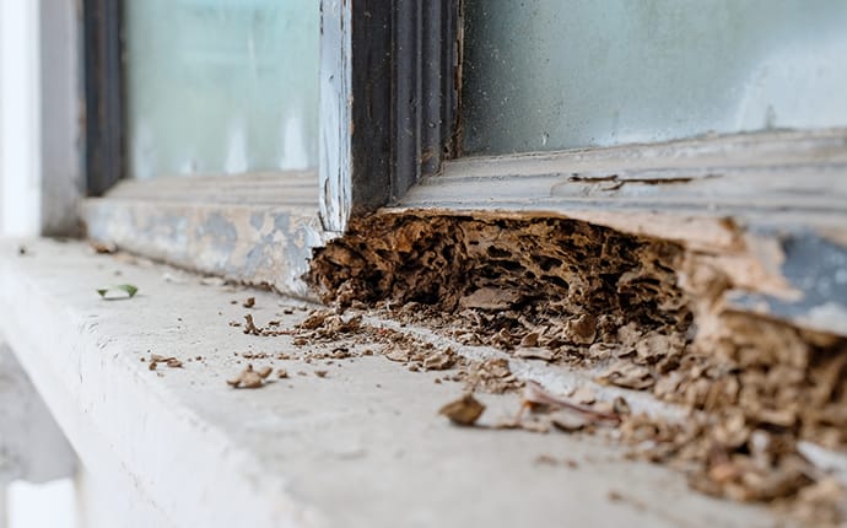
1. At what distance from the camera does the dried leaf seen at <561, 403> appear?
Options: 0.242 meters | 0.401 meters
0.401 meters
